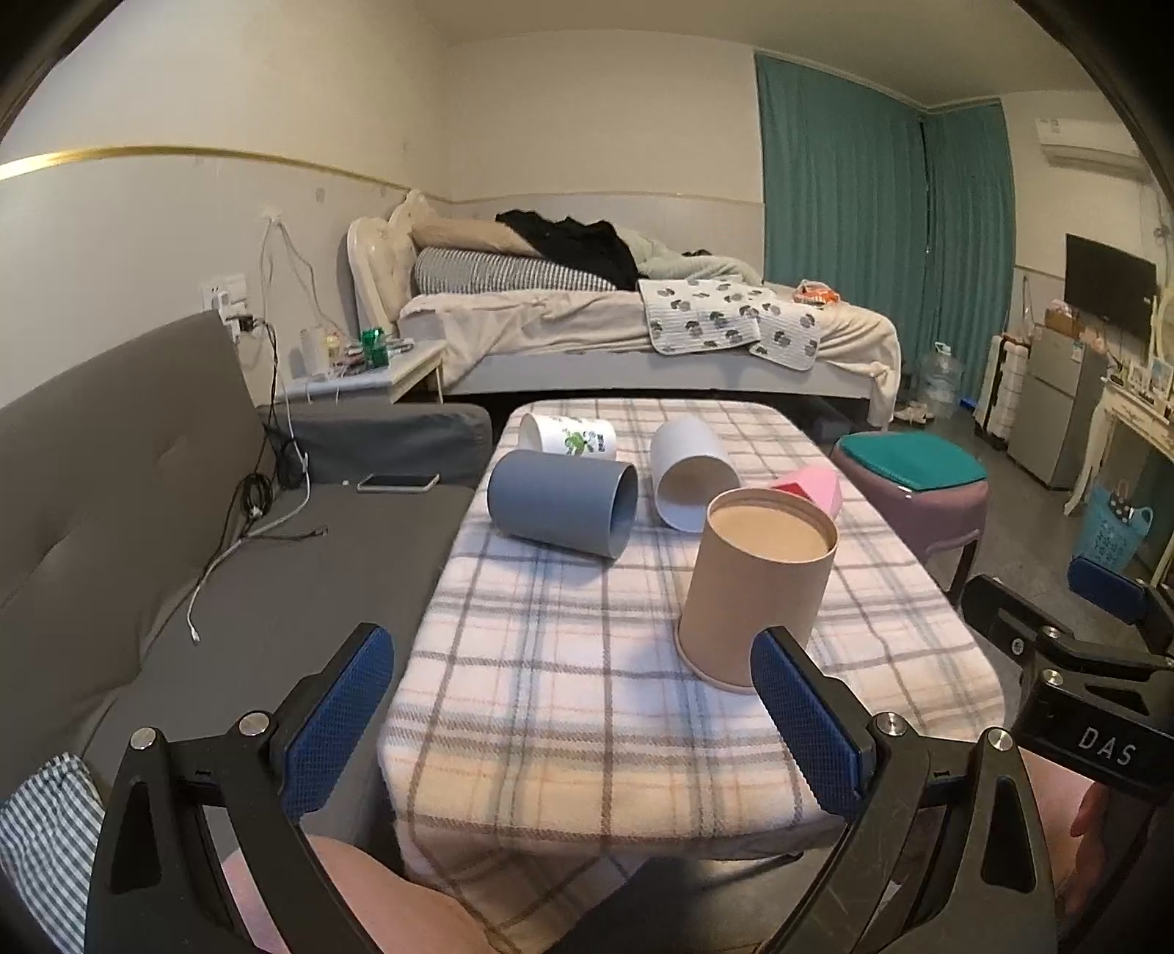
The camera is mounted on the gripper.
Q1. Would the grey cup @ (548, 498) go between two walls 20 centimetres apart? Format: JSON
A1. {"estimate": true}

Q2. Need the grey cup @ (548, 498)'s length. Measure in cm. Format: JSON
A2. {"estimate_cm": 11.9}

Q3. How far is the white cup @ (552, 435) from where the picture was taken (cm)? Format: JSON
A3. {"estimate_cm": 40.1}

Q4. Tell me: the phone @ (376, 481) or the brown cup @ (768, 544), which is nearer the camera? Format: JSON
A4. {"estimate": "brown cup"}

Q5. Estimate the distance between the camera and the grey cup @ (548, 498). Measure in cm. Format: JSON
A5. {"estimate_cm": 31.9}

